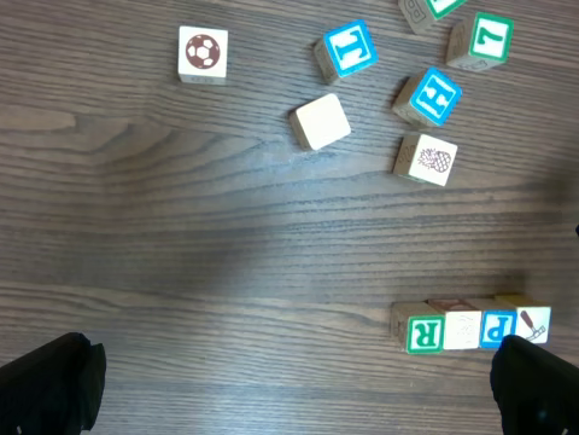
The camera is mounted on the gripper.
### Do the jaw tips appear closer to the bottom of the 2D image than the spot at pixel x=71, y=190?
yes

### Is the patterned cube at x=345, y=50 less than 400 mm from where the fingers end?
yes

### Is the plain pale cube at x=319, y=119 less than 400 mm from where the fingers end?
yes

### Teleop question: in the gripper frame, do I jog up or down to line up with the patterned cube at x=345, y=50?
up

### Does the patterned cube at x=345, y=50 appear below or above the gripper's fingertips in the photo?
above

